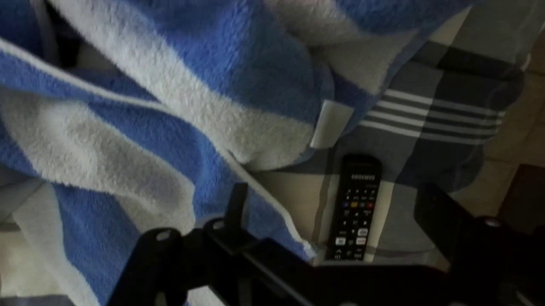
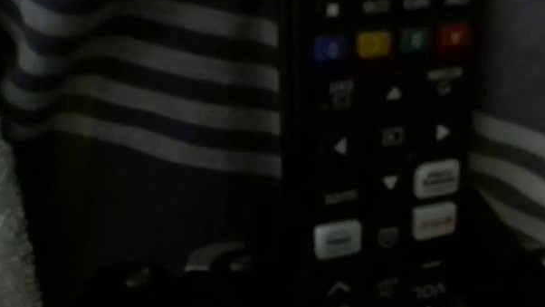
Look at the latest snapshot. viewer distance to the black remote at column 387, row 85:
13 cm
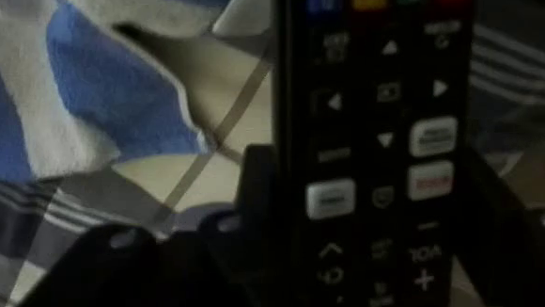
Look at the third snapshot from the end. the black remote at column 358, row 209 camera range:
31 cm
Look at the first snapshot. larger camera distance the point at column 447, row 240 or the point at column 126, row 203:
the point at column 126, row 203
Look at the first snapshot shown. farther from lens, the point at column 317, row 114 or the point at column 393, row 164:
the point at column 393, row 164
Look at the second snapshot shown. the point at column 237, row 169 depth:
15 cm
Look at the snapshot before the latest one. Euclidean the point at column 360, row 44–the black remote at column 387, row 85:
1 cm
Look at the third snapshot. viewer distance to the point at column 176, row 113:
44 cm
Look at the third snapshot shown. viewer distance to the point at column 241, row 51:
42 cm
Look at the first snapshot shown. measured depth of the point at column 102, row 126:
22 cm
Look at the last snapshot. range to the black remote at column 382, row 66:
14 cm
